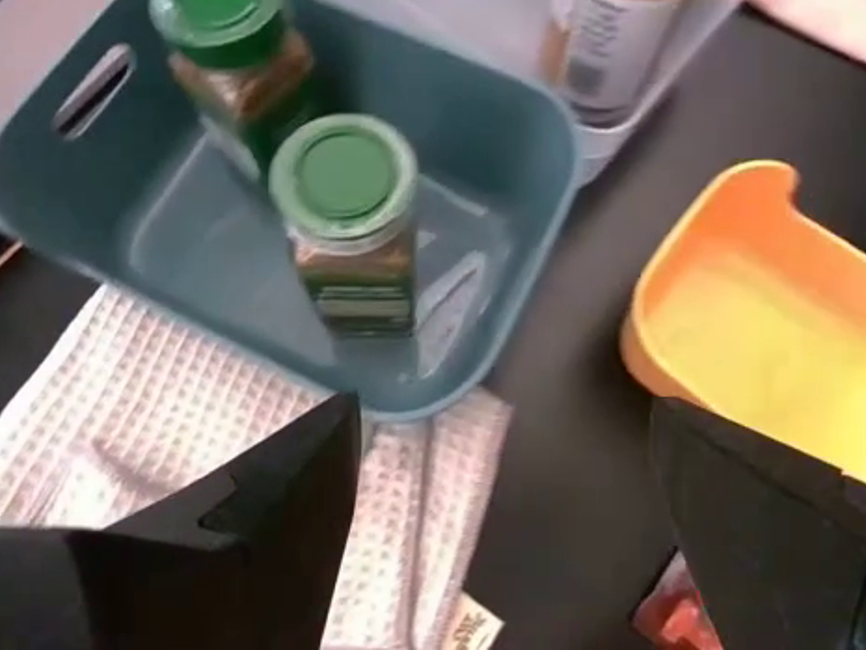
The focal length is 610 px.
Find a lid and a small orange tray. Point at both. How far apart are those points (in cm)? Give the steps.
Lid: pixel (218, 19), depth ≈ 20.6 cm
Small orange tray: pixel (781, 332), depth ≈ 28.4 cm
Gap across the image ≈ 26.2 cm
Depth gap = 28.4 − 20.6 = 7.8 cm
Distance = √(gap across the image² + depth gap²) = √(26.2² + 7.8²) = 27.3 cm
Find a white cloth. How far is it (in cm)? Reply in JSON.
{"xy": [140, 406], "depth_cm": 26.5}
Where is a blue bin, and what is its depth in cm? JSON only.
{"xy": [116, 192], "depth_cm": 28.3}
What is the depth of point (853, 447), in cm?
26.9
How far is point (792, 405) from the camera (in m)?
0.275
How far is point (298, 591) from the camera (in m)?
0.076
